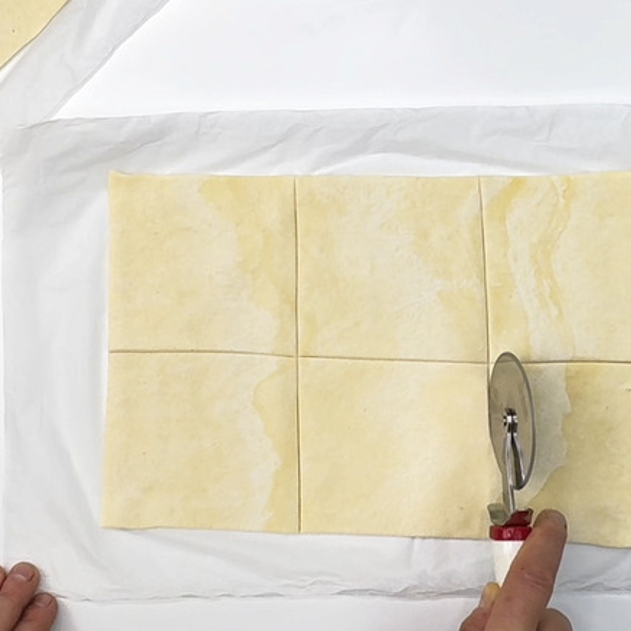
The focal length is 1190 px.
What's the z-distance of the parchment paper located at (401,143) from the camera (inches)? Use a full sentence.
In camera coordinates, the parchment paper located at (401,143) has a depth of 31.1 in.
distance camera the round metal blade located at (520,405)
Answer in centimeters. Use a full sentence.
In this image, the depth of the round metal blade located at (520,405) is roughly 71.9 cm.
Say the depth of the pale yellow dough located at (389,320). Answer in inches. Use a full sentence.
The pale yellow dough located at (389,320) appears at a camera distance of 30.5 in.
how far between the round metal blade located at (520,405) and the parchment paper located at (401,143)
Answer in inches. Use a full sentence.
A string stretched from the round metal blade located at (520,405) to the parchment paper located at (401,143) would measure 7.6 in.
